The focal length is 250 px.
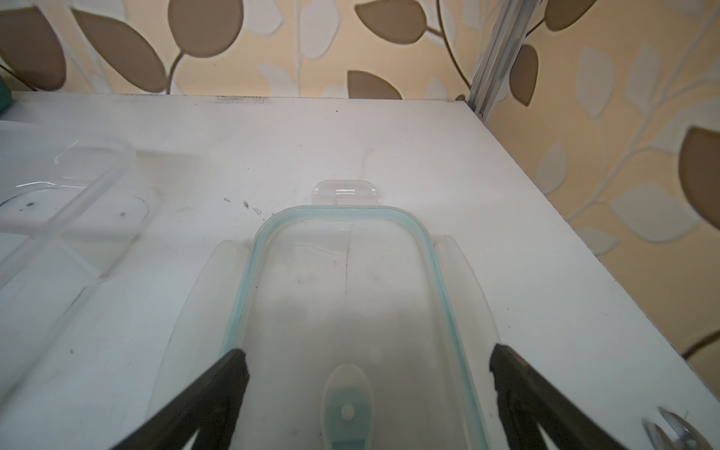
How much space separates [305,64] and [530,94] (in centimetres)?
33.3

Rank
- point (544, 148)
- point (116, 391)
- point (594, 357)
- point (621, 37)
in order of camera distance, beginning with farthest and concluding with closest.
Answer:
point (544, 148)
point (621, 37)
point (594, 357)
point (116, 391)

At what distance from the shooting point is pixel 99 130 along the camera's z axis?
309 millimetres

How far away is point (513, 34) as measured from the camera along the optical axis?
35.0 cm

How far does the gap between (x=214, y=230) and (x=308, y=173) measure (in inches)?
4.44

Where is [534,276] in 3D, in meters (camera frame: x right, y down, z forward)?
(0.157, 0.048, 0.234)

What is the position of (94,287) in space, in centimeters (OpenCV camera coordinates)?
(-19.5, 4.4, 18.1)

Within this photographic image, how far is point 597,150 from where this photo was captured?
26.0 centimetres

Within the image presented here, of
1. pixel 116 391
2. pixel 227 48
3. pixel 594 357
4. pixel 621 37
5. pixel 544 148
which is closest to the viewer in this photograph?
pixel 116 391

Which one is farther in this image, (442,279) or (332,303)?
(442,279)

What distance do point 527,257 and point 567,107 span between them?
173mm

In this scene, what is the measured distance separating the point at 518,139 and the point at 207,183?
0.388 meters

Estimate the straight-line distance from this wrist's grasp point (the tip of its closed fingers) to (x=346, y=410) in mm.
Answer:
77

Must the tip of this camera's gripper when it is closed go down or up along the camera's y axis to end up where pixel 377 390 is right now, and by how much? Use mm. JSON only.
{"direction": "down", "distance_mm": 48}

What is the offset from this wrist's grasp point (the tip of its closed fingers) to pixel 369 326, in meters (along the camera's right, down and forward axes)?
(0.003, 0.021, 0.087)

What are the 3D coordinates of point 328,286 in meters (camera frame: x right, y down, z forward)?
(-0.029, 0.048, 0.199)

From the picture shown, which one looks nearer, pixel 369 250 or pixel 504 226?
pixel 369 250

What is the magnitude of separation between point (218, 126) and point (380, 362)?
1.124 ft

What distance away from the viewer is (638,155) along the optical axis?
0.231 meters

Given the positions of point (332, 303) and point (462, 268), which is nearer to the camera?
point (332, 303)

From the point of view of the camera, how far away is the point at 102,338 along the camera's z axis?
16.1 cm

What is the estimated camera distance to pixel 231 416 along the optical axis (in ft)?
0.292

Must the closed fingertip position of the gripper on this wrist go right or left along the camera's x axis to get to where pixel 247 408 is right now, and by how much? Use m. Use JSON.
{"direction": "left", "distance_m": 0.069}

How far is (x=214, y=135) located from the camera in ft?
1.071

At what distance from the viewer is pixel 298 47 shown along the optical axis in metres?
0.391

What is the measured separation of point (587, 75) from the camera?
264 millimetres

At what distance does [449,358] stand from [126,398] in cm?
19.6
